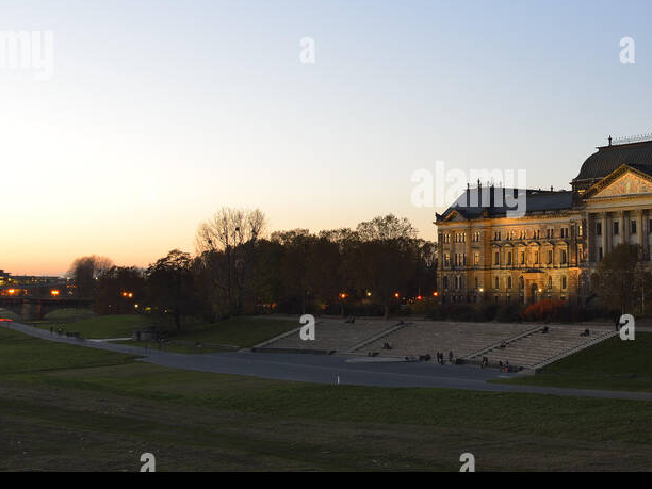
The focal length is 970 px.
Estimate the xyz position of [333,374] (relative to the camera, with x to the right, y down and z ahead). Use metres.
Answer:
(0.71, 10.24, 77.16)

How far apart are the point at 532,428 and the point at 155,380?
3679 cm

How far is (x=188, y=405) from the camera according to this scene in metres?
61.0

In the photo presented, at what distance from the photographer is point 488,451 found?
40878mm

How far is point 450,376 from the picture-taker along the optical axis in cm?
7271

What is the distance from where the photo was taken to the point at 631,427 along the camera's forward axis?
45347mm

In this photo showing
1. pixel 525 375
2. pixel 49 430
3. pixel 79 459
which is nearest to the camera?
pixel 79 459

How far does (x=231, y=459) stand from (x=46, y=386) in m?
37.1

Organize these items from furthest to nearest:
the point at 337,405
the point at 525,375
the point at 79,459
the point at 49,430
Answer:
1. the point at 525,375
2. the point at 337,405
3. the point at 49,430
4. the point at 79,459

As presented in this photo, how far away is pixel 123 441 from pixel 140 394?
73.2 feet

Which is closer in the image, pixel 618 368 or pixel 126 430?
pixel 126 430

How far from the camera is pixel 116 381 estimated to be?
76.2 m

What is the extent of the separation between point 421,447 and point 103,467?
43.3 ft

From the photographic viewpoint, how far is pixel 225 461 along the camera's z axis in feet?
126

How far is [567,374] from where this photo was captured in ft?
239

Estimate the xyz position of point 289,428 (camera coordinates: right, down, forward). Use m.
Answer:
(-1.78, 9.34, 49.98)

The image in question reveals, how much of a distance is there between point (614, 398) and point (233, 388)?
1058 inches

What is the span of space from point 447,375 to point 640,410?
82.4 ft

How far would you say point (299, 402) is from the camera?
6100 centimetres

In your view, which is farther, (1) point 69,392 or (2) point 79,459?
(1) point 69,392

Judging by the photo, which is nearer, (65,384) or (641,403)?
(641,403)

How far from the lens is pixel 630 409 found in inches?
1978

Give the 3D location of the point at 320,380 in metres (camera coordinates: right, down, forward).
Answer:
(-0.34, 10.05, 72.32)
